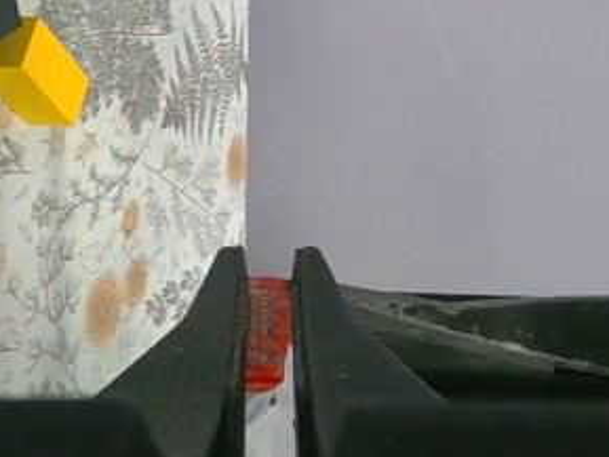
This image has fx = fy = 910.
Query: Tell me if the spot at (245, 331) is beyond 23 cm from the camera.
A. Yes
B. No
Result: B
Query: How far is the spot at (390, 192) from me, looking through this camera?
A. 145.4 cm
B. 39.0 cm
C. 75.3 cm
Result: C
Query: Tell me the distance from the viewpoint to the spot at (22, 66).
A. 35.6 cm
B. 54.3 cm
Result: A
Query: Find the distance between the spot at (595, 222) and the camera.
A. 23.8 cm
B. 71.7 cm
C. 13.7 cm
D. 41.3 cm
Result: B
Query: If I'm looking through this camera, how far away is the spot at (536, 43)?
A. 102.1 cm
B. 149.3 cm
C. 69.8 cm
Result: C
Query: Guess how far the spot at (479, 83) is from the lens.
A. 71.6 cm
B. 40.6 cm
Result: A
